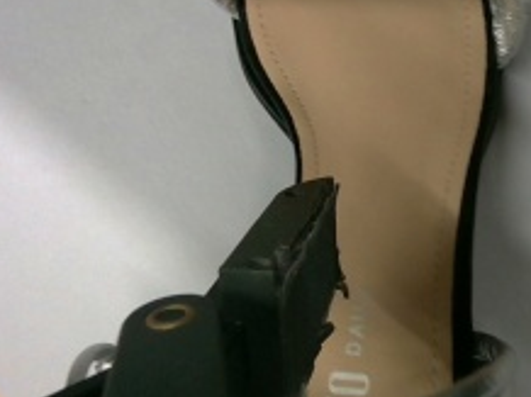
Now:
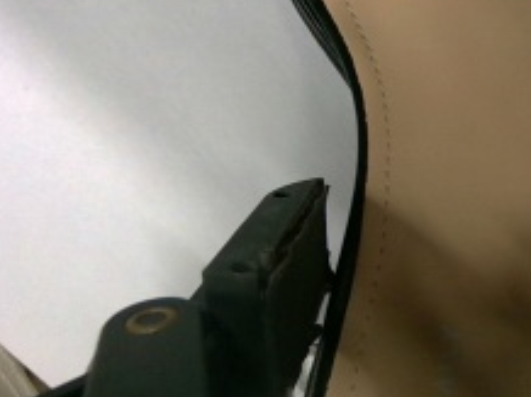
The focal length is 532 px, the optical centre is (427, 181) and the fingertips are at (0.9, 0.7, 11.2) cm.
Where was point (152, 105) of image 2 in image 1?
[143, 175]
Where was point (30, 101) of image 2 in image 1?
[46, 177]
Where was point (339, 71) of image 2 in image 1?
[284, 131]
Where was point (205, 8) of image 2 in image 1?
[188, 103]
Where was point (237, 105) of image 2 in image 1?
[209, 171]
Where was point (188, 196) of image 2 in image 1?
[167, 244]
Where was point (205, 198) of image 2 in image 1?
[182, 245]
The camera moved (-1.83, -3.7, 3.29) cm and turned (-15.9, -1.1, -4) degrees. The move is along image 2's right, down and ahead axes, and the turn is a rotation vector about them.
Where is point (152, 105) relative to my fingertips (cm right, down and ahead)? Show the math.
Same point in image 1: (143, 175)
Lens distortion: small
With the camera's turn undone = (143, 175) rotated by (15.9, 1.1, 4) degrees = (149, 3)
Disparity in y = 3 - 105 = -102 px
Pixels from centre = 3 - 181 = -178 px
Depth = (focal length · move down - pixels from centre · move ahead) / disparity = (532 · (-3.7) - (-178) · 3.29) / (-102) = (-1968.4 - (-585.62)) / (-102) = -1382.78 / (-102) = 13.6 cm
Right of the camera = (x - centre x) · depth / focal length = (152 - 427) · 13.6 / 532 = -7.0 cm
Down from the camera = (y - centre y) · depth / focal length = (105 - 181) · 13.6 / 532 = -1.9 cm
From the fingertips = (right, down, depth) - fingertips = (-7.0, -1.9, 13.6) - (0.9, 0.7, 11.2) = (-7.9, -2.6, 2.4) cm
Would the fingertips close on that exact spot? no
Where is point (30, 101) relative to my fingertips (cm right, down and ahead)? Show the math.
Same point in image 1: (46, 177)
Lens distortion: small
With the camera's turn undone = (46, 177) rotated by (15.9, 1.1, 4) degrees = (50, -2)
Disparity in y = -2 - 101 = -103 px
Pixels from centre = -2 - 181 = -183 px
Depth = (focal length · move down - pixels from centre · move ahead) / disparity = (532 · (-3.7) - (-183) · 3.29) / (-103) = (-1968.4 - (-602.07)) / (-103) = -1366.33 / (-103) = 13.3 cm
Right of the camera ≈ -10.1 cm
Down from the camera ≈ -2.1 cm
From the fingertips = (right, down, depth) - fingertips = (-10.1, -2.1, 13.3) - (0.9, 0.7, 11.2) = (-11.0, -2.8, 2.1) cm
Would the fingertips close on that exact spot? no
